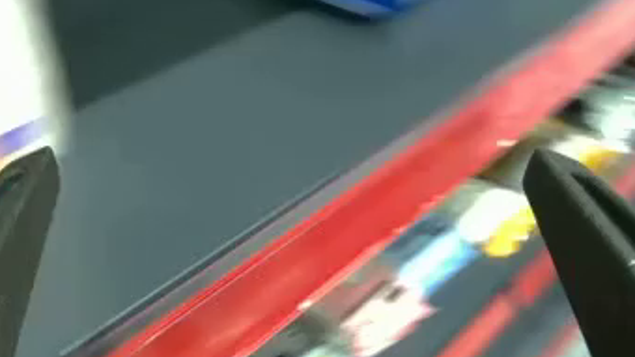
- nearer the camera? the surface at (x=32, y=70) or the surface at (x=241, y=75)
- the surface at (x=32, y=70)
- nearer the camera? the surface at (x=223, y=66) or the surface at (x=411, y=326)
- the surface at (x=223, y=66)
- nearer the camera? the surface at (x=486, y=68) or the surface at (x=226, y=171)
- the surface at (x=226, y=171)
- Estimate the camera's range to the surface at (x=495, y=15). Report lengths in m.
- 0.424 m
